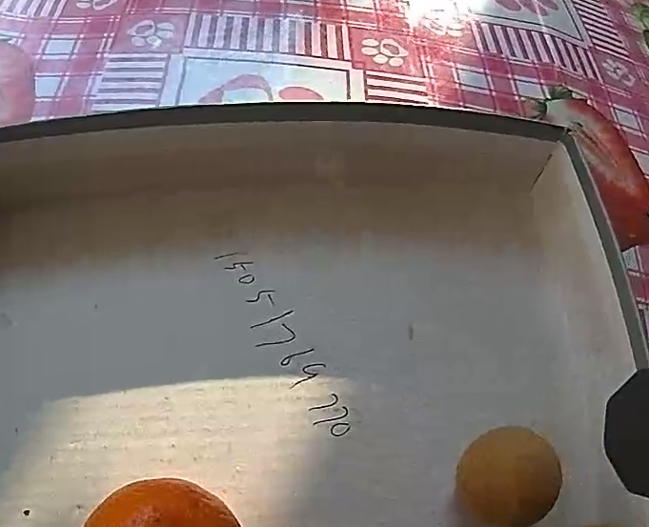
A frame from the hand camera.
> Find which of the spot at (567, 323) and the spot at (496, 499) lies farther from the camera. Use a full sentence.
Between the spot at (567, 323) and the spot at (496, 499), the object deeper in the scene is the spot at (567, 323).
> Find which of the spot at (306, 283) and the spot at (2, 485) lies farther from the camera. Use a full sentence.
Between the spot at (306, 283) and the spot at (2, 485), the object deeper in the scene is the spot at (306, 283).
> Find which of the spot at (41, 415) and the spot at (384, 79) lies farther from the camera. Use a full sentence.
Between the spot at (41, 415) and the spot at (384, 79), the object deeper in the scene is the spot at (384, 79).
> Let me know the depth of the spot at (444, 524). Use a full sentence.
Seen from the camera, the spot at (444, 524) lies at a depth of 145 mm.
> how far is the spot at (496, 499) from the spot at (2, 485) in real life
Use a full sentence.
The 3D distance between the spot at (2, 485) and the spot at (496, 499) comes to 130 mm.
